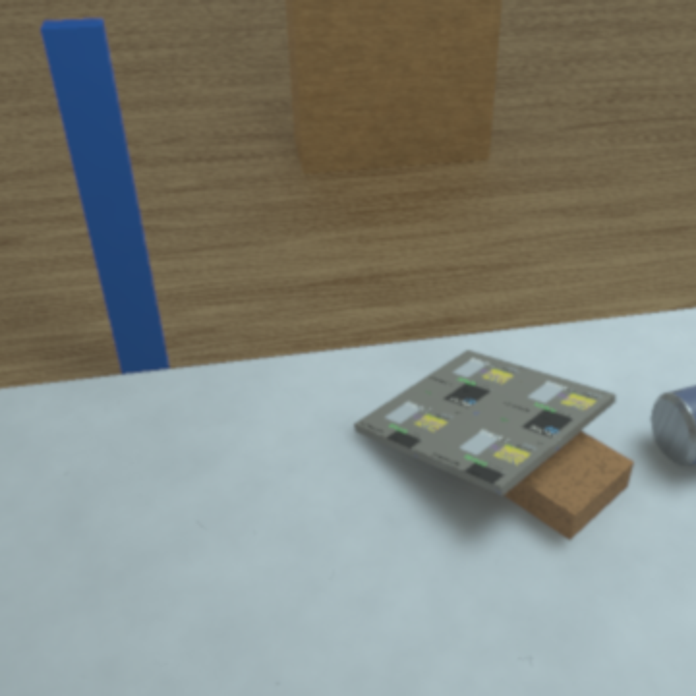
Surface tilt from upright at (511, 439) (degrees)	75
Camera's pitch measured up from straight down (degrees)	52
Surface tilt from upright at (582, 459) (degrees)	90
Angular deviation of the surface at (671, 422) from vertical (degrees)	0
